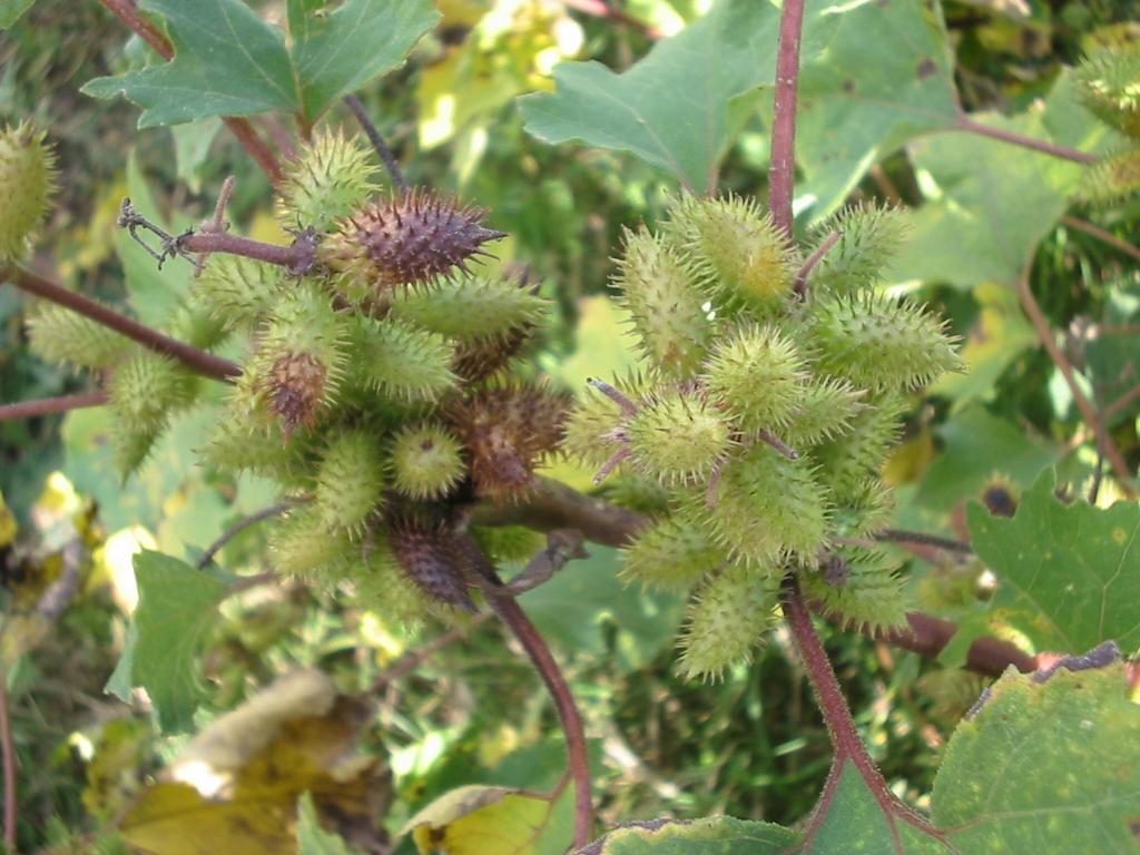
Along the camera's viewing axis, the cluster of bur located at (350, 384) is 272 millimeters out.
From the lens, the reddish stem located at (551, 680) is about 304 millimeters away.
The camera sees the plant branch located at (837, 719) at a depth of 270 millimeters.
